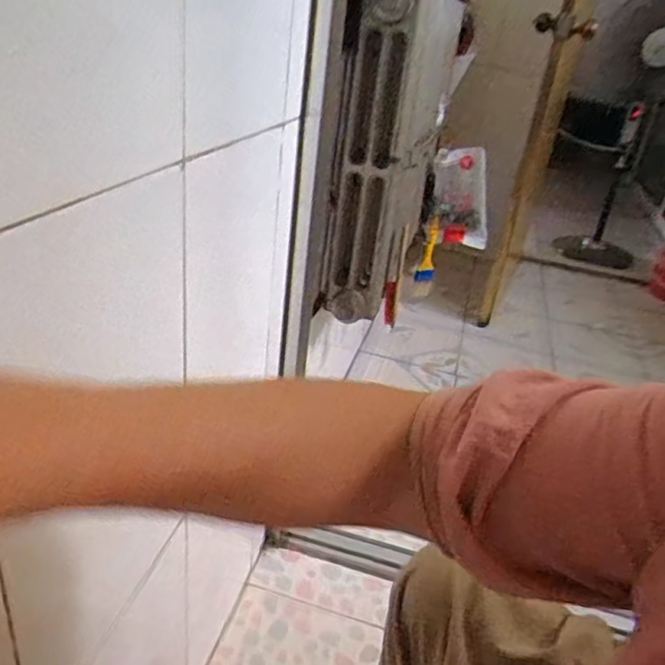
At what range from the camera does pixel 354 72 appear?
88.2cm

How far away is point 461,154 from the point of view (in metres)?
1.54

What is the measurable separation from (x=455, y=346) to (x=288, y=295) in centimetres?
124.2

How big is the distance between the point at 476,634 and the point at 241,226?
56.4 centimetres

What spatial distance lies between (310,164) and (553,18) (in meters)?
1.36

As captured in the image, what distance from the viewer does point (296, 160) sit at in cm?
76.9

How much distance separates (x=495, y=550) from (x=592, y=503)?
0.05 metres

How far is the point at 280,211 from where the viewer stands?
81.5 centimetres

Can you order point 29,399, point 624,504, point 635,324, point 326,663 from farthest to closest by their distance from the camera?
1. point 635,324
2. point 326,663
3. point 624,504
4. point 29,399

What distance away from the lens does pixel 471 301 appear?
7.443 feet

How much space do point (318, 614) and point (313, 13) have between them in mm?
919

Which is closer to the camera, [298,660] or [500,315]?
[298,660]

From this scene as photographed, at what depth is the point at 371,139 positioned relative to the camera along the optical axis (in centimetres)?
98.3

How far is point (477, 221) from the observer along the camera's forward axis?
5.387 feet

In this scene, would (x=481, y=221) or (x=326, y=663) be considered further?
(x=481, y=221)

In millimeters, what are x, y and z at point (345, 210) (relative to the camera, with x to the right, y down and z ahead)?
(22, -211, 1039)

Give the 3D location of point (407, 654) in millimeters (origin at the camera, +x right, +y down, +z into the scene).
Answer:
(67, 290, 542)

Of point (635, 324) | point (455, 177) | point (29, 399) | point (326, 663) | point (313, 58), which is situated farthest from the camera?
point (635, 324)

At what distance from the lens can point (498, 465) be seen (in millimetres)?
281

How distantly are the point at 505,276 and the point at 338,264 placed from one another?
1.55 m

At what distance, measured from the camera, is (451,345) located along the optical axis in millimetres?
2045

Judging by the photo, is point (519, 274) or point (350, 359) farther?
point (519, 274)

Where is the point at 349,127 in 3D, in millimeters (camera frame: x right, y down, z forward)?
(27, -323, 944)
